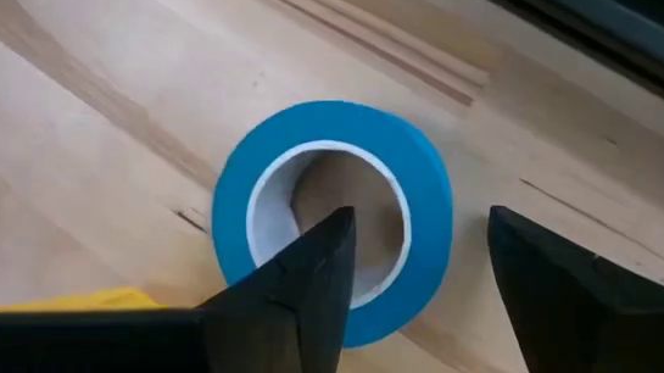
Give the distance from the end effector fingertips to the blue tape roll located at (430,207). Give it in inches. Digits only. 0.6
